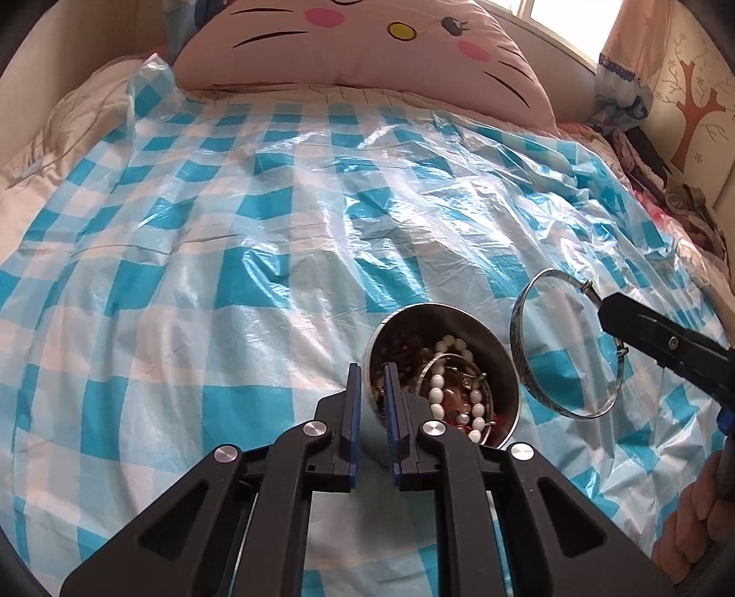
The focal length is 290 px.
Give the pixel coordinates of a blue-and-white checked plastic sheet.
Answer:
(276, 206)

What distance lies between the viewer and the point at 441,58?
20.46 inches

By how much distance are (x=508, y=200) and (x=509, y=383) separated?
257 mm

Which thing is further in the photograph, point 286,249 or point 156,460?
point 286,249

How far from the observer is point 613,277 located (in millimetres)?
272

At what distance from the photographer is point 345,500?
0.127 m

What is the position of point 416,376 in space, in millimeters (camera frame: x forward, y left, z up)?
(162, -28, -45)

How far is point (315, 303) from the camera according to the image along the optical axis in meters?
0.200

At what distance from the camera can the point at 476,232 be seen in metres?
0.280

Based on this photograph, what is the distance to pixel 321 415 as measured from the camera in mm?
90

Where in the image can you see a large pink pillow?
[370, 37]

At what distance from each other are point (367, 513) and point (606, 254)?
43.8 centimetres

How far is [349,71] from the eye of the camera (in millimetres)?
554

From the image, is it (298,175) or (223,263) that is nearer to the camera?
(223,263)

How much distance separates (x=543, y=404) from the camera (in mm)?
179

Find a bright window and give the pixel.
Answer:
[571,13]

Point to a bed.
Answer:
[66,135]

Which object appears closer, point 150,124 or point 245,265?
point 245,265

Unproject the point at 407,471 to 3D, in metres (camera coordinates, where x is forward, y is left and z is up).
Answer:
(0.065, -0.010, -0.045)

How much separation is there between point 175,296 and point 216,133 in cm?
39.3

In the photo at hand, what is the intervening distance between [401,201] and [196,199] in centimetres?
22.5
